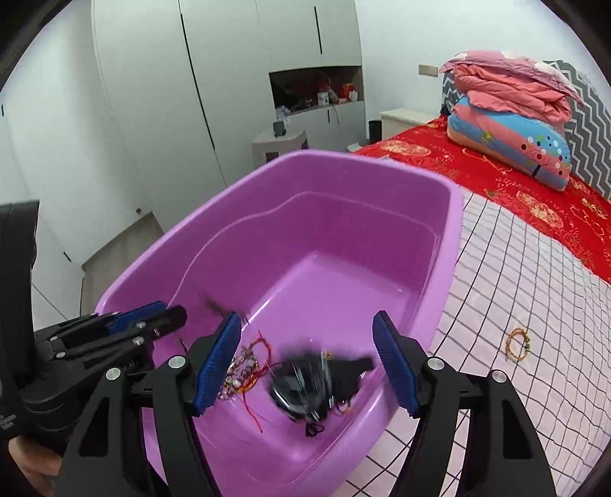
The surface at (356, 138) and the surface at (254, 69) sit about 126.6 centimetres from each other.
The distance from the surface at (363, 114) to the surface at (432, 409) is 246.8 centimetres.
Taking depth into account, the surface at (378, 432) and the surface at (278, 101) are 200.0 centimetres apart.
Relative to the camera, the surface at (363, 114) sits at a depth of 194.9 centimetres.
